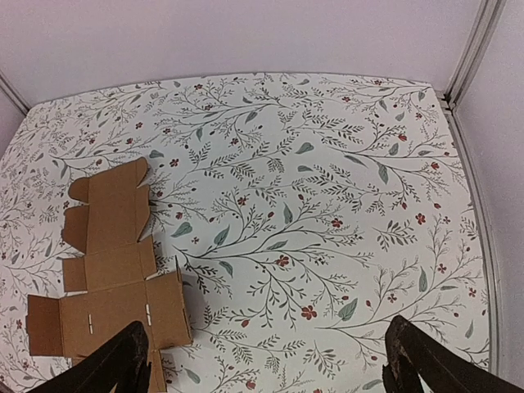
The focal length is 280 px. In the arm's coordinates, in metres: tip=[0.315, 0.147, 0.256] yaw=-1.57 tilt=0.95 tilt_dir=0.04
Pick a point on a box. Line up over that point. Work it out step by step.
Box: pixel (68, 327)
Going straight down, the gripper lands at: (278, 338)
Gap right in the picture ≈ -0.324 m
Gap up in the picture ≈ -0.014 m (measured in the arm's xy plane; from this camera angle, the point appears above the landing spot)
Picture right, in the arm's axes = (cos(yaw), sin(yaw)) = (cos(-1.57), sin(-1.57)) = (0.001, -1.000)
Picture up, in the arm's axes = (-sin(yaw), cos(yaw)) = (1.000, 0.001)
Move = gap right × picture right + gap up × picture up = -0.324 × (0.001, -1.000) + (-0.014) × (1.000, 0.001) = (-0.014, 0.324) m
Goal = tip + move = (0.315, 0.147) + (-0.014, 0.324) = (0.301, 0.471) m
Distance to move = √((-0.014)² + 0.324²) = 0.324 m
Lined up before moving (within 0.02 m)? 0.324 ≥ 0.02, so no
